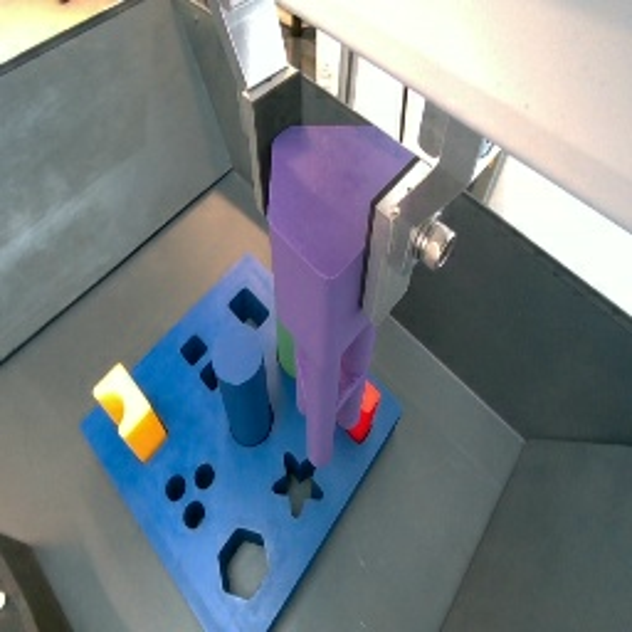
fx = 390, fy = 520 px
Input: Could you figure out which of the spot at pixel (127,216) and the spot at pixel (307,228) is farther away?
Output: The spot at pixel (127,216) is more distant.
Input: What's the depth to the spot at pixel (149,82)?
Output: 52.9 cm or so.
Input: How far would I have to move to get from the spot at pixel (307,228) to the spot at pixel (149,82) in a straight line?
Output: Roughly 51.6 cm in a straight line.
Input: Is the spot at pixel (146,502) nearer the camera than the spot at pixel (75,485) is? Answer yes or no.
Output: Yes
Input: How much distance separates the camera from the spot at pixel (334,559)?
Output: Close to 37.6 cm.
